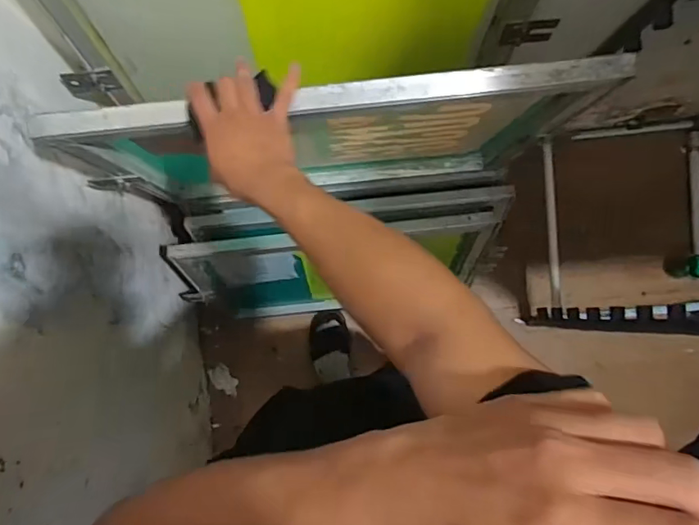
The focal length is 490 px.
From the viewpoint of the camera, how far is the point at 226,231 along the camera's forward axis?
3.390 feet

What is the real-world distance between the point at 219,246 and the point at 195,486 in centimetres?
78.9

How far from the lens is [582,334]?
4.462 feet

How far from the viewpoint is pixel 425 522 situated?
0.216m

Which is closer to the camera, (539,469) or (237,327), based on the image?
(539,469)

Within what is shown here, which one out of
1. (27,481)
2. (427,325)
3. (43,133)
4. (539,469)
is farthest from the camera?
(27,481)

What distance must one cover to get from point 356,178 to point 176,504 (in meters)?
0.779

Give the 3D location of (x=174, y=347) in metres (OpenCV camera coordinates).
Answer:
(-0.433, 0.210, 1.171)

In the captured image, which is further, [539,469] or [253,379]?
[253,379]

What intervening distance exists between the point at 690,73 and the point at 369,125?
3.424ft

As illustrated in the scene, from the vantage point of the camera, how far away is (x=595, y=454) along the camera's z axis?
0.195m

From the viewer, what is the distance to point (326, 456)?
0.261 meters

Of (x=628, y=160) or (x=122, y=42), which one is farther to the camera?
(x=628, y=160)

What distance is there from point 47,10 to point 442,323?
26.84 inches

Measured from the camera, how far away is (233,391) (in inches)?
55.22

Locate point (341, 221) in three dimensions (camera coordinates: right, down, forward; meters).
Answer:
(-0.008, -0.034, 0.408)

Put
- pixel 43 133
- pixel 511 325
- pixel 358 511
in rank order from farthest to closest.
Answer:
1. pixel 511 325
2. pixel 43 133
3. pixel 358 511

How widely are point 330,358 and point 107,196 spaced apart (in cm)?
73.2

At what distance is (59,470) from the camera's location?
64.4 cm

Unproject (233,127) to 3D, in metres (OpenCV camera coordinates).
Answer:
(-0.120, -0.139, 0.498)

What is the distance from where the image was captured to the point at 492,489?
20.3 cm

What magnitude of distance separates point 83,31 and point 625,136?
141.4cm

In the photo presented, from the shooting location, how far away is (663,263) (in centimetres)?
141.0
